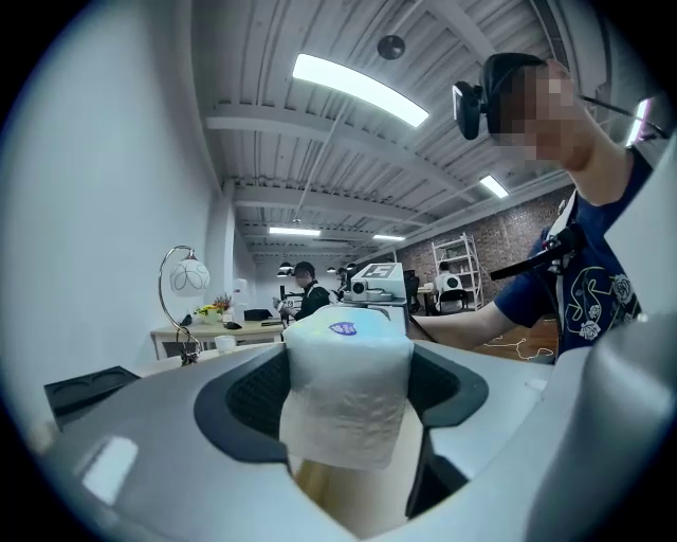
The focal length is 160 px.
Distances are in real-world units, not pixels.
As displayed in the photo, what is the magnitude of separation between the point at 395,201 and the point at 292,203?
255.6 cm

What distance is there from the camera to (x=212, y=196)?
221.9cm

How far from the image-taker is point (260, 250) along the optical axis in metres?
5.00

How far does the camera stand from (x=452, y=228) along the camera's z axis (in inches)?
169.08

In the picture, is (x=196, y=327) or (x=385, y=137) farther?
(x=385, y=137)

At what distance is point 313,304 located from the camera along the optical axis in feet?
4.82

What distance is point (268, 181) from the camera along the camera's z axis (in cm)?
273.2

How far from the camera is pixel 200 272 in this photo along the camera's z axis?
0.42 metres

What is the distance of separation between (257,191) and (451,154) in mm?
3694

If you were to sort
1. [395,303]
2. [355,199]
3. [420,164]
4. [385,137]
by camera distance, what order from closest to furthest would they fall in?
[395,303] < [385,137] < [420,164] < [355,199]

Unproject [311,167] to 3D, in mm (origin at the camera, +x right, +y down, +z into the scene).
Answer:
(-518, -1793, 2535)

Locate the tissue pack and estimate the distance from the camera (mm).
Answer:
(344,386), 65 mm

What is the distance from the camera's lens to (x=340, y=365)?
6.6 centimetres

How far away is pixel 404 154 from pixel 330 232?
323.0 centimetres

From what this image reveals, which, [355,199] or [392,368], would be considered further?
[355,199]

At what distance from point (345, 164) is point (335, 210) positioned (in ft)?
3.44

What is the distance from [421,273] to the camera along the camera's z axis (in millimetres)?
5029

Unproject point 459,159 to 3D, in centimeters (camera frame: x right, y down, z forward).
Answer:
(222.0, -205.0, 222.7)
